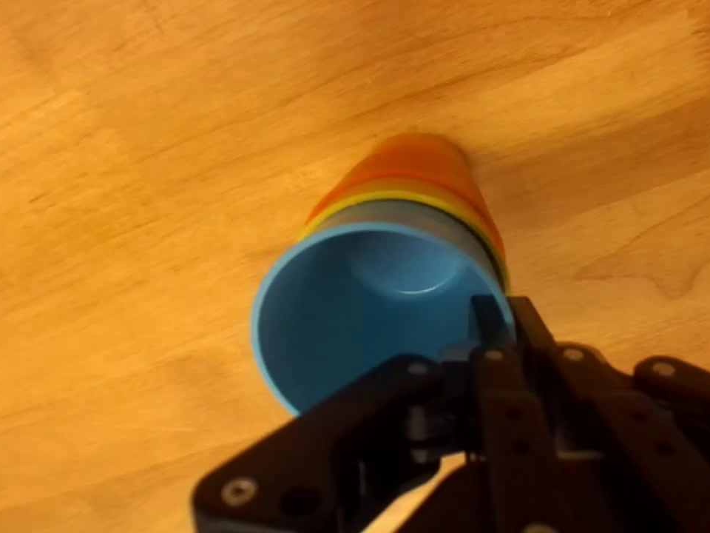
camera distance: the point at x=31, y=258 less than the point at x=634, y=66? no
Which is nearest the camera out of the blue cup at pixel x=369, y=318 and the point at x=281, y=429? the point at x=281, y=429
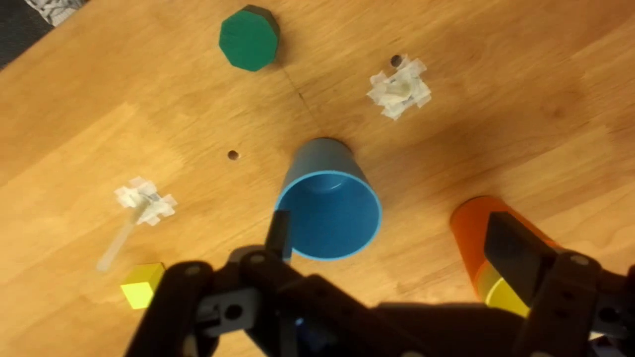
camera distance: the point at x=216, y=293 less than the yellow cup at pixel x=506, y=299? yes
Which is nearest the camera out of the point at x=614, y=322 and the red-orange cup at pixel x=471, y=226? the point at x=614, y=322
